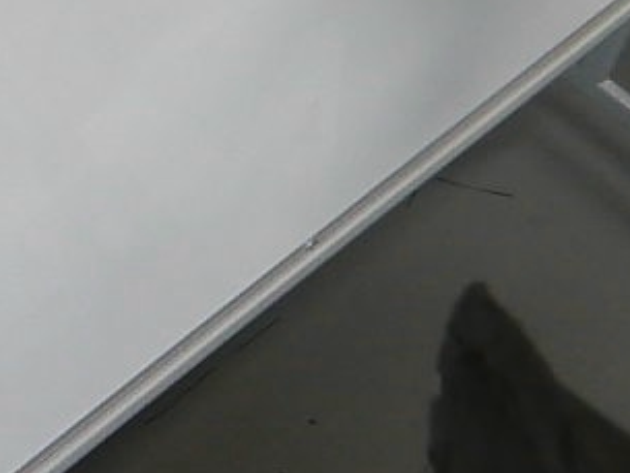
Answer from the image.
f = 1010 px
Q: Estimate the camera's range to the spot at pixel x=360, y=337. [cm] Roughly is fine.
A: Roughly 125 cm from the viewpoint.
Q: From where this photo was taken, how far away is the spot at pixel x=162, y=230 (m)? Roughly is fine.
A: I'd estimate 0.45 m.
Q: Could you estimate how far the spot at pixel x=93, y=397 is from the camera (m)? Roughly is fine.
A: Roughly 0.47 m from the viewpoint.
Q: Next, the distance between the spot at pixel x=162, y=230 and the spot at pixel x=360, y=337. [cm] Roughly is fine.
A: roughly 81 cm
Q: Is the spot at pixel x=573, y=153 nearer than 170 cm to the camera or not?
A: Yes.
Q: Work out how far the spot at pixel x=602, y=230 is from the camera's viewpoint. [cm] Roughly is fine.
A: Depth: 134 cm.
